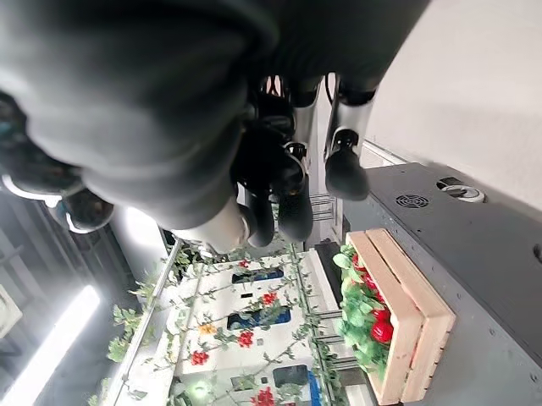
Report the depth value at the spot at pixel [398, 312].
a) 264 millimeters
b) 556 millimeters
b
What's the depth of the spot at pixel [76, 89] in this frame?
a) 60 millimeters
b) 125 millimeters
a
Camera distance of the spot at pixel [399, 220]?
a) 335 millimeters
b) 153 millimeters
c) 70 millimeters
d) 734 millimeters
d
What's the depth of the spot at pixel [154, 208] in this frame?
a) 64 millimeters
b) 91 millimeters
b
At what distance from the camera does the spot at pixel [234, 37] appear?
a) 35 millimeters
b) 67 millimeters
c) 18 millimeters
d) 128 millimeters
b
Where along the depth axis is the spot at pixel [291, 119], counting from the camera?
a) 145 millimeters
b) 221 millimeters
a
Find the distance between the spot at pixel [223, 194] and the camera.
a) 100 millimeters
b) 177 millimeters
a
